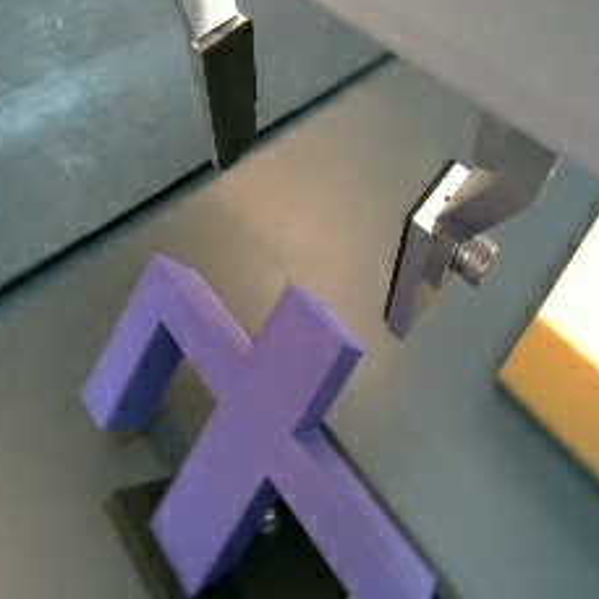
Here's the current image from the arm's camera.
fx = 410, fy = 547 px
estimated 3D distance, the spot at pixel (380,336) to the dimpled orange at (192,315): dimpled orange not visible
front-most of the spot at pixel (464,307), the spot at pixel (563,545): the spot at pixel (563,545)
fixture in view: yes
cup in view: no
the spot at pixel (163,32) observed depth: 12.1in
